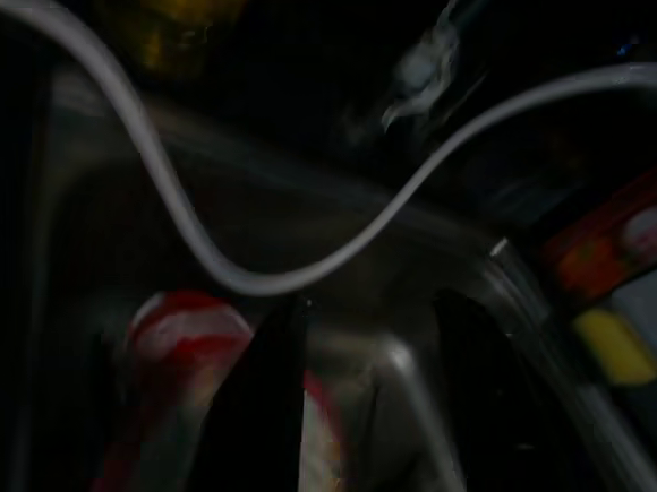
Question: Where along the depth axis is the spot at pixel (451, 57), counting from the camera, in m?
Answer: Approximately 0.359 metres.

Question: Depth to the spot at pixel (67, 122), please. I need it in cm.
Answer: Approximately 25.6 centimetres.

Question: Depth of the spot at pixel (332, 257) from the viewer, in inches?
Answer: Approximately 14.0 inches.

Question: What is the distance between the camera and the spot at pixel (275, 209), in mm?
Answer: Approximately 365 millimetres.

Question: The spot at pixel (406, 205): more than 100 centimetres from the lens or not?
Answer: No.

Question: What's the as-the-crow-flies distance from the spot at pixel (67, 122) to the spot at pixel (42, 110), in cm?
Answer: Approximately 1.3 centimetres.

